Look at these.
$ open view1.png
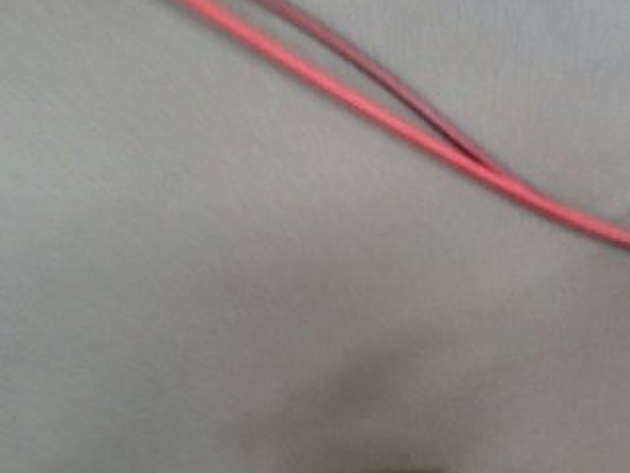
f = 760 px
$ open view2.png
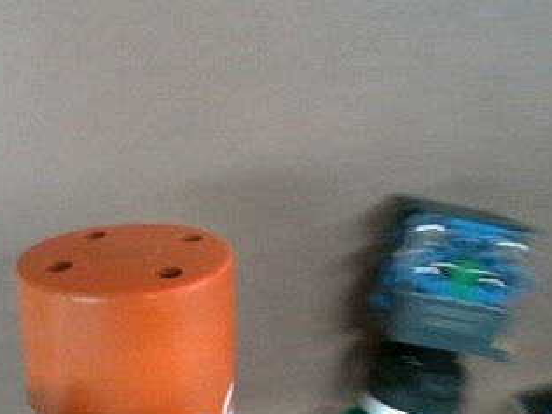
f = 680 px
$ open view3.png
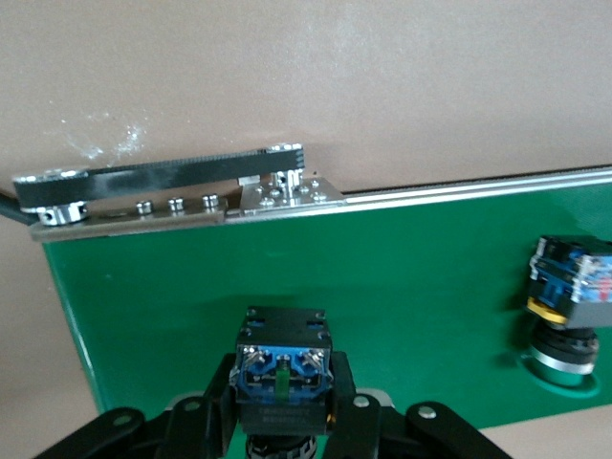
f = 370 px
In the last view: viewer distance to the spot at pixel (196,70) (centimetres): 20.2
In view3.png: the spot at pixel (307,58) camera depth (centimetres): 20.9
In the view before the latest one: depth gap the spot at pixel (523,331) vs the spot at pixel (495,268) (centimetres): 3.6
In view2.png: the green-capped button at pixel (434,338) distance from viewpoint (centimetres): 20.3
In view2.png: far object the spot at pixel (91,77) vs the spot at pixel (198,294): spot at pixel (91,77)
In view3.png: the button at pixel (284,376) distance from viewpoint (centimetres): 13.0
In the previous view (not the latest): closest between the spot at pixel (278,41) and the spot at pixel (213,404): spot at pixel (213,404)
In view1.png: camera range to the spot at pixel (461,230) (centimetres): 15.5
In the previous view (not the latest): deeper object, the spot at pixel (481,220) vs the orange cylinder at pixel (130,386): spot at pixel (481,220)
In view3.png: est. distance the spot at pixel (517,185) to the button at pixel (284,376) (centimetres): 14.4
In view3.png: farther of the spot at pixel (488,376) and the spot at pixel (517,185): spot at pixel (488,376)
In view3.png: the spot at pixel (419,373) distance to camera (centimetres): 20.3
